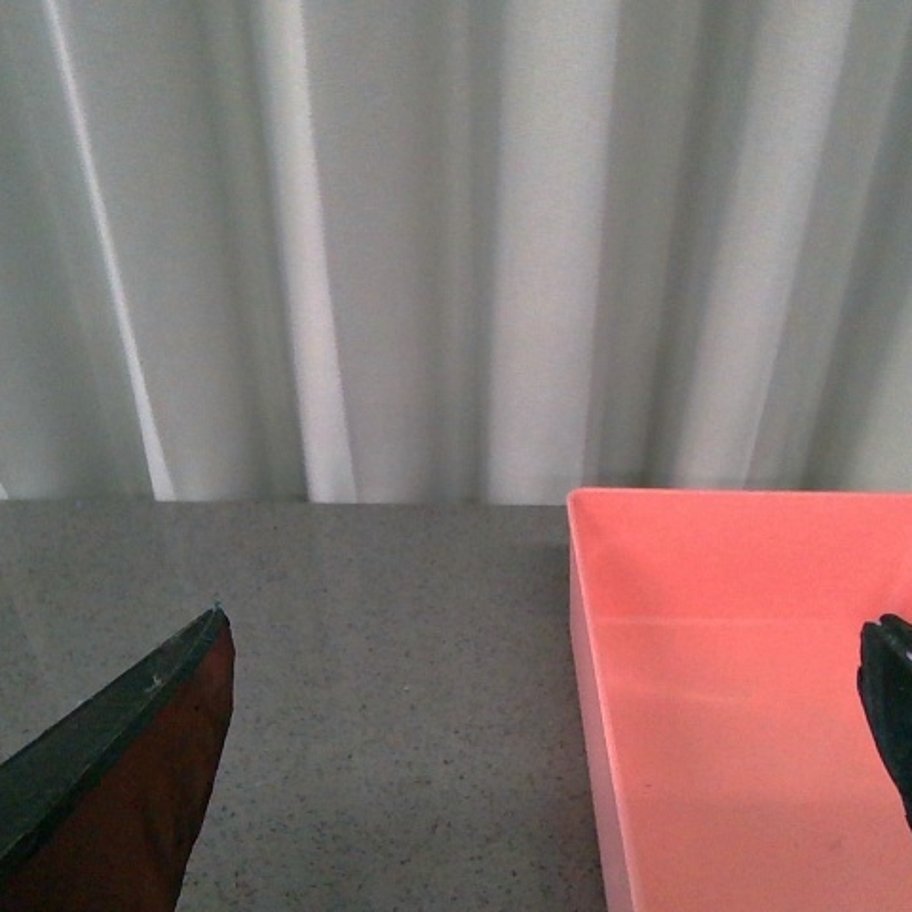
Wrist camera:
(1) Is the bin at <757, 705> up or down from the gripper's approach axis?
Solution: down
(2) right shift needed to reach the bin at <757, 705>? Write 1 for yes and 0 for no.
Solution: 1
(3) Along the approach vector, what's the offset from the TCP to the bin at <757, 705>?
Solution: 25.6cm
